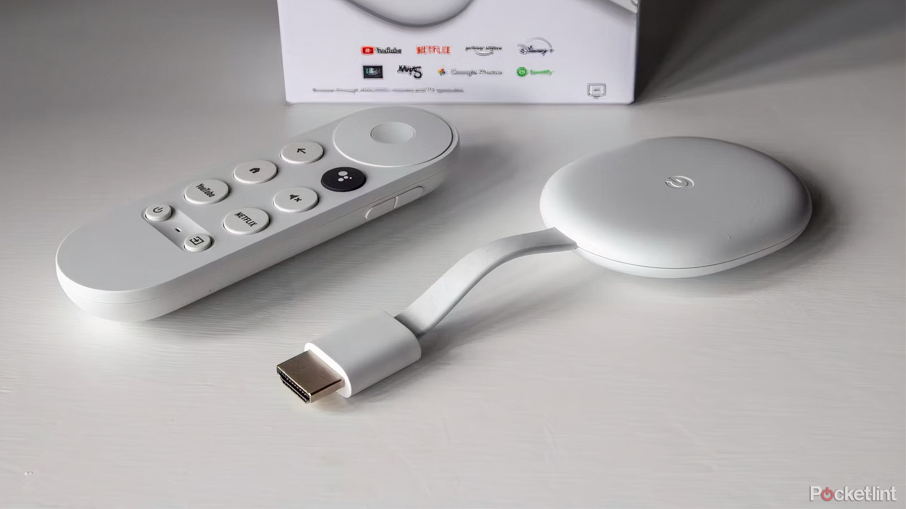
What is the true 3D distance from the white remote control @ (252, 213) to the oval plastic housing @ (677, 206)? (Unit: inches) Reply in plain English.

The 3D distance between the white remote control @ (252, 213) and the oval plastic housing @ (677, 206) comes to 4.1 in.

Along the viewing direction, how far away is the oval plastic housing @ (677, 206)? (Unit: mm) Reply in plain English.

From where the picture was taken, the oval plastic housing @ (677, 206) is about 297 mm away.

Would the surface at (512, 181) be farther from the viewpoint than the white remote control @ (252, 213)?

Yes.

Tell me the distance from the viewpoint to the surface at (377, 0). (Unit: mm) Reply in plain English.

From the lens, the surface at (377, 0) is about 366 mm away.

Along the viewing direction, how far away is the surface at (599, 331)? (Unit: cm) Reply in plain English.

In this image, the depth of the surface at (599, 331) is roughly 28.6 cm.

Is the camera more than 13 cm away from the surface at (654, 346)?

Yes.

